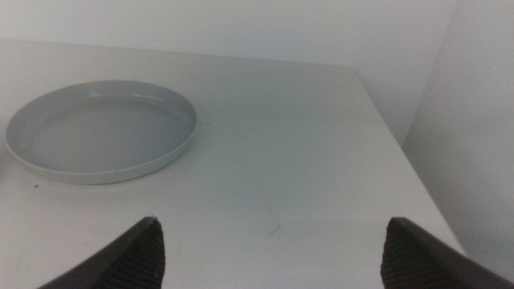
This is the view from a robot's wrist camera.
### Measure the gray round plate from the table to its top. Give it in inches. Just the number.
0.8

